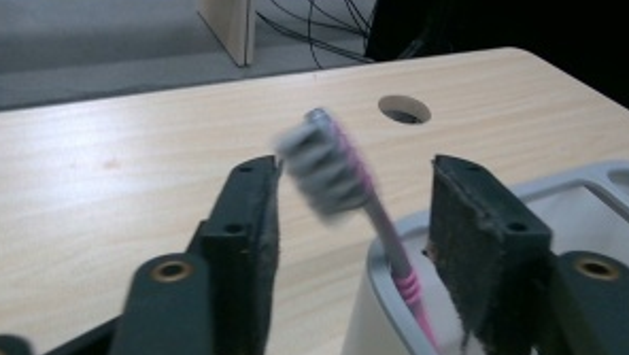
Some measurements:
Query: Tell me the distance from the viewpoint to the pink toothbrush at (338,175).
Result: The pink toothbrush at (338,175) lies at roughly 11.0 cm from the camera.
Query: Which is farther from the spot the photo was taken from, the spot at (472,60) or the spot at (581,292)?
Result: Between the spot at (472,60) and the spot at (581,292), the greater distance from the camera belongs to the spot at (472,60).
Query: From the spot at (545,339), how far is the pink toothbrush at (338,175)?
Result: Measured in 3D, the distance from the spot at (545,339) to the pink toothbrush at (338,175) is 5.5 cm.
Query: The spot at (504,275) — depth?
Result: Relative to the camera, the spot at (504,275) sits at a depth of 7.5 cm.
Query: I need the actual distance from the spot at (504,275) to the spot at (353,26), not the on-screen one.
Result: The Euclidean distance from the spot at (504,275) to the spot at (353,26) measures 204.2 cm.
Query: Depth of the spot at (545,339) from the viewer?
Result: Measured from the camera, the spot at (545,339) is 7.3 cm away.
